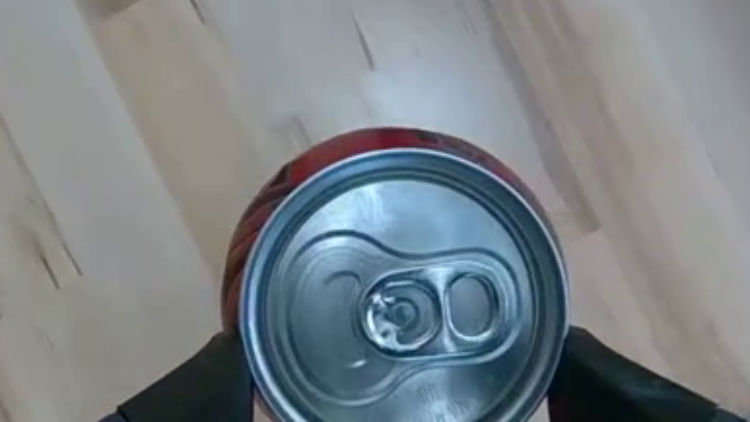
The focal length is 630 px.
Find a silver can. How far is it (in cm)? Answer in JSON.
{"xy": [407, 286], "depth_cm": 10.0}
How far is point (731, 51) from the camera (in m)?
0.210
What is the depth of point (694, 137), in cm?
21.3
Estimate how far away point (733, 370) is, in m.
0.217
